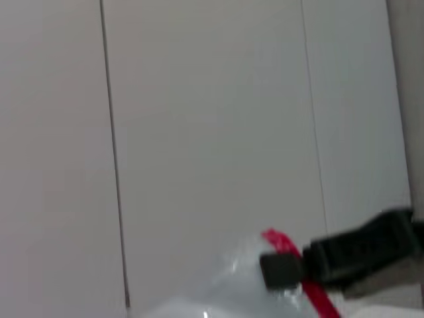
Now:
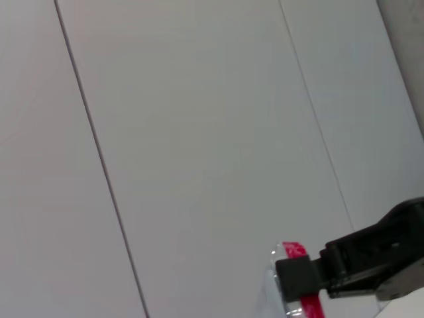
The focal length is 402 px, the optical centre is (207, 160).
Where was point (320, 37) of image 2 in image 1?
[330, 56]
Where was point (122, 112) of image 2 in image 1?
[134, 84]
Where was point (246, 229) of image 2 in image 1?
[227, 221]
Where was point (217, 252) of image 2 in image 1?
[196, 237]
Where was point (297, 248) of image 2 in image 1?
moved
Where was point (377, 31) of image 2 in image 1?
[383, 63]
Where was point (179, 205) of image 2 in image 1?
[170, 184]
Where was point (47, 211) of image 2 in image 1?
[46, 161]
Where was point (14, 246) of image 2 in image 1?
[8, 187]
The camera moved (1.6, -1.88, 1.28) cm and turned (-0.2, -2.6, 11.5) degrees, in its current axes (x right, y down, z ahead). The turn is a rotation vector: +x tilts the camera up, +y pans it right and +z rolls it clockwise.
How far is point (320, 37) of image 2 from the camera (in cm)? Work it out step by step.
In image 1: (330, 56)
Lens distortion: small
Corrected for the turn = (330, 56) rotated by (0.2, 2.6, -11.5) degrees = (326, 28)
Shift in y = 28 - 37 = -9 px, too small to triangulate
Estimated depth ≈ 71.3 cm
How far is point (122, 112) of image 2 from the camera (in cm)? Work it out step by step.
In image 1: (134, 84)
Lens distortion: small
Corrected for the turn = (134, 84) rotated by (0.2, 2.6, -11.5) degrees = (139, 97)
Shift in x = 139 - 122 = 17 px
Pixels from centre = 139 - 207 = -68 px
Depth = (focal length * move right - pixels from centre * move ahead) / shift = (402 * 1.6 - (-68) * 1.28) / 17 = (643.2 - (-87.04)) / 17 = 730.24 / 17 = 43.0 cm
